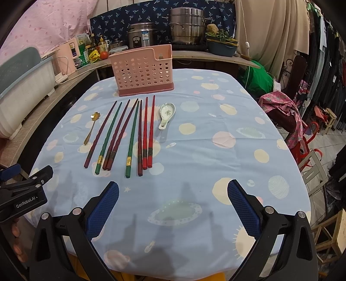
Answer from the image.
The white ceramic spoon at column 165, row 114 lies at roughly 308 mm from the camera.
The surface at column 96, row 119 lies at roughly 321 mm from the camera.
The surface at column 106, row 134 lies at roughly 280 mm from the camera.
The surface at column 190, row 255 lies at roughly 128 mm from the camera.
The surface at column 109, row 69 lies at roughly 785 mm from the camera.
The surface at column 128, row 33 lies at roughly 748 mm from the camera.
